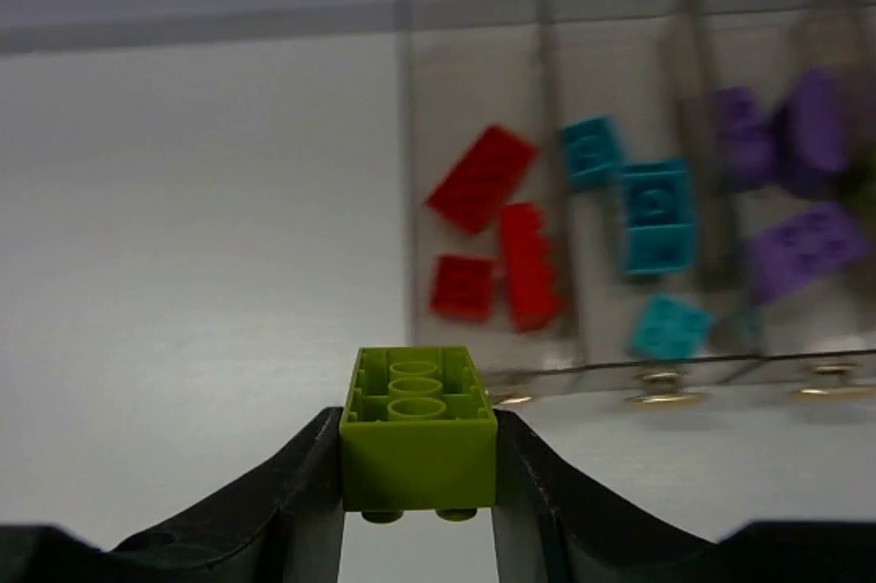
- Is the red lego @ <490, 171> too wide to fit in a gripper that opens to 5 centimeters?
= no
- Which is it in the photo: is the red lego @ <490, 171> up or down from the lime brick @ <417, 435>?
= up
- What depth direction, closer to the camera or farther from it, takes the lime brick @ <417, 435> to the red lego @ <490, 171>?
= farther
